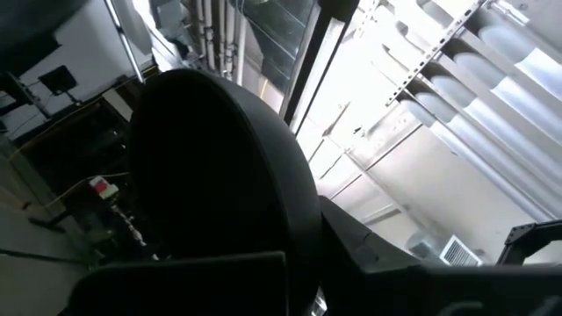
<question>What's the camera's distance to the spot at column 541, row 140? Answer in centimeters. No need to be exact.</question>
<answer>That's 137 centimeters.</answer>
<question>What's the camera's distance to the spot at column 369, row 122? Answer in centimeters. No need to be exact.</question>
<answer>That's 268 centimeters.</answer>
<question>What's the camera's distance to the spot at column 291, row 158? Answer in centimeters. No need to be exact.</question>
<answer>That's 8 centimeters.</answer>
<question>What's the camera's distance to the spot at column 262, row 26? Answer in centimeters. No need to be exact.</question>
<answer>That's 240 centimeters.</answer>
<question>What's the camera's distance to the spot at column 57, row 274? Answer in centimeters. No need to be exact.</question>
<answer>That's 288 centimeters.</answer>
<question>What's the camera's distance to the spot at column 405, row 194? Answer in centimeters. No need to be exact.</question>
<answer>That's 292 centimeters.</answer>
